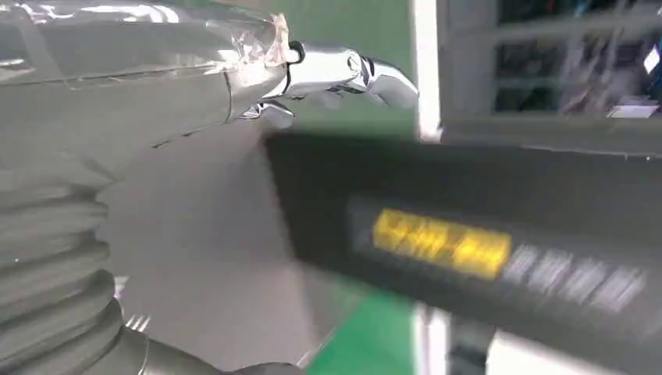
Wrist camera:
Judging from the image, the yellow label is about 9.9 cm long.
